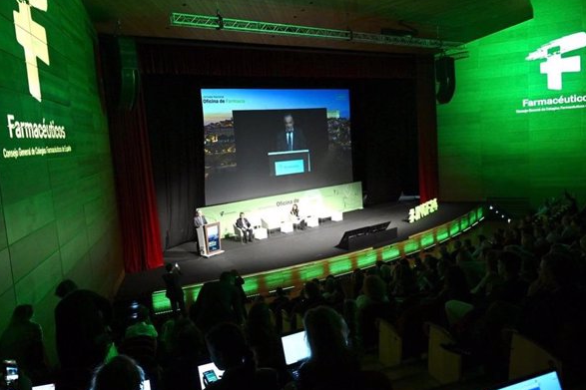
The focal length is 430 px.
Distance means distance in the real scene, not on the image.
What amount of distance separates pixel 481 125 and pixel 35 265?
12339 mm

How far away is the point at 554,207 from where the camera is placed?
9518 millimetres

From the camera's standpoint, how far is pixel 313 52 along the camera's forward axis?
35.5ft

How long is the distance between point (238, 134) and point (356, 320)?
765 cm

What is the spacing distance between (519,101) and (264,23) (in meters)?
8.05

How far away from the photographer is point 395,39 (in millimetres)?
9812

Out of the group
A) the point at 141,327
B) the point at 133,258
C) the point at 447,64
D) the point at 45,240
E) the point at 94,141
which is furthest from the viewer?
the point at 447,64

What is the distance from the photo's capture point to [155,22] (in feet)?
24.0

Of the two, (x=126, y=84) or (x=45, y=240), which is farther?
(x=126, y=84)

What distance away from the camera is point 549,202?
35.7 feet

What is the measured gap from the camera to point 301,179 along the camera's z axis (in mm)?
11494

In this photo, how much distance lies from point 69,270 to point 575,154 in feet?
39.8

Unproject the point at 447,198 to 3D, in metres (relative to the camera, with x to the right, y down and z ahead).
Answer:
(4.86, 0.12, 13.71)

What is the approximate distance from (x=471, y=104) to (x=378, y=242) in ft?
20.8

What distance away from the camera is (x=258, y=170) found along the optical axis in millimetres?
10644

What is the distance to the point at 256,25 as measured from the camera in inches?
312

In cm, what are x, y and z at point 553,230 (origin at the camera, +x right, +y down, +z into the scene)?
(376, 52, 636)

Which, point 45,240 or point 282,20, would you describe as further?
point 282,20

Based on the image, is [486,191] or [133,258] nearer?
[133,258]

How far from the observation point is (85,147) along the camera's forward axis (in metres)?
5.69

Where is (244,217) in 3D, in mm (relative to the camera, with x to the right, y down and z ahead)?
(-1161, 540, 10118)

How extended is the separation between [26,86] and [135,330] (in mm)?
2302

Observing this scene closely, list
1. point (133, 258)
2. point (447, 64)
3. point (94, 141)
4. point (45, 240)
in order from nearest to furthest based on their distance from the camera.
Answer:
point (45, 240) → point (94, 141) → point (133, 258) → point (447, 64)
